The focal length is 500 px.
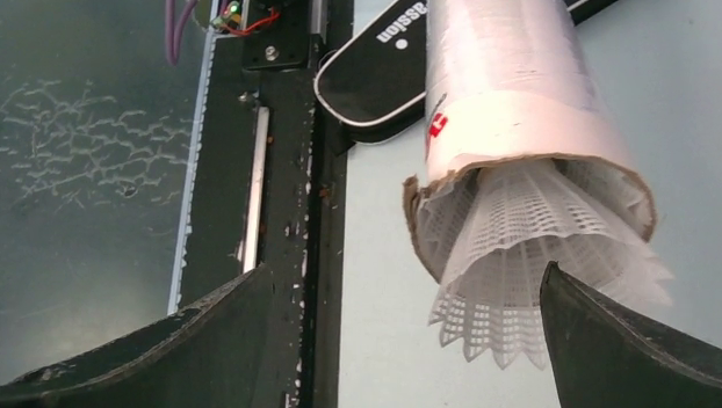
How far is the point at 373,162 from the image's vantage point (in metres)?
0.479

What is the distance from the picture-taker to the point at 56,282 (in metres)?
0.507

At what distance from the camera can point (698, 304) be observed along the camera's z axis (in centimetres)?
37.1

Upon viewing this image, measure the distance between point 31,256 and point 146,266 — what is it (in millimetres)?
128

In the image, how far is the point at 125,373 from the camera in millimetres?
79

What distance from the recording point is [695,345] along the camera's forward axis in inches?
3.35

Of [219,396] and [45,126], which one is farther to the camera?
[45,126]

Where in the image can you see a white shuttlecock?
[518, 271]

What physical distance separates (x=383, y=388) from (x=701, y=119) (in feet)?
1.202

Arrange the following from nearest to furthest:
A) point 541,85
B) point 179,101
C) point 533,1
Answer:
point 541,85 < point 533,1 < point 179,101

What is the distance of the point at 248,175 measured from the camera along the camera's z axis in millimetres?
499

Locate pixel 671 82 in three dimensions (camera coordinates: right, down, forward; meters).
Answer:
(0.288, -0.113, 0.440)

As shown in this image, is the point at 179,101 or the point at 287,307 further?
the point at 179,101

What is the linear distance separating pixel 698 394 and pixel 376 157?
424 mm

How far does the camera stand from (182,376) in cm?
9.2

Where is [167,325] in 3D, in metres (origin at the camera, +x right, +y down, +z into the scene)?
(-0.038, 0.024, 0.104)

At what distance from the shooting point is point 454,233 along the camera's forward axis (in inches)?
5.71

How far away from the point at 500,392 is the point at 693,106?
309mm
